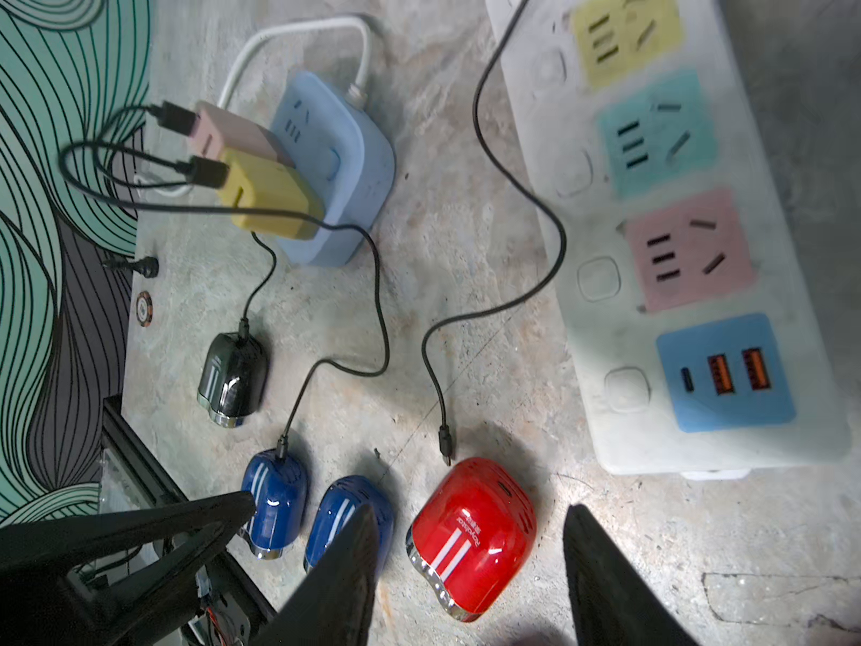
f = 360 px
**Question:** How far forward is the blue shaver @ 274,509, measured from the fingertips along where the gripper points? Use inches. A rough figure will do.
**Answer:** 5 inches

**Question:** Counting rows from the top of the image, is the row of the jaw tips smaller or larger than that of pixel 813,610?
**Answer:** smaller

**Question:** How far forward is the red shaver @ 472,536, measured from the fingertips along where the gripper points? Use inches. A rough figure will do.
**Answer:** 2 inches

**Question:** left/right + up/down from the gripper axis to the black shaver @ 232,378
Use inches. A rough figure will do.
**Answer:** 7 inches to the left, 3 inches down

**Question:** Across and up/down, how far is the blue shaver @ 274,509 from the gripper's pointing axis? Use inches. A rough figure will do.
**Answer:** 6 inches to the left, 6 inches down

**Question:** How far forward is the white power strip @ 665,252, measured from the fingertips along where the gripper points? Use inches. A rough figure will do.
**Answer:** 3 inches

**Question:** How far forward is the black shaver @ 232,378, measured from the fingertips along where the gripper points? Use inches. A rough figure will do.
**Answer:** 7 inches

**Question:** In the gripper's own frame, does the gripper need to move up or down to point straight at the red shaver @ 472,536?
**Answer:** down

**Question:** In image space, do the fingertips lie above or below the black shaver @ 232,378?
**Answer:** below

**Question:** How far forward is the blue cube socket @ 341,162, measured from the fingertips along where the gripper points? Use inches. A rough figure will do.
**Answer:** 7 inches

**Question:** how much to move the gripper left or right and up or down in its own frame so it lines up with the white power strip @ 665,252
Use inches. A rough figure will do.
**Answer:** 3 inches to the right, 2 inches up

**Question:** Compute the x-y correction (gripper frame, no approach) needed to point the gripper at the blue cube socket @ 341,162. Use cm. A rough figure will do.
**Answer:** 7 centimetres to the left, 7 centimetres up

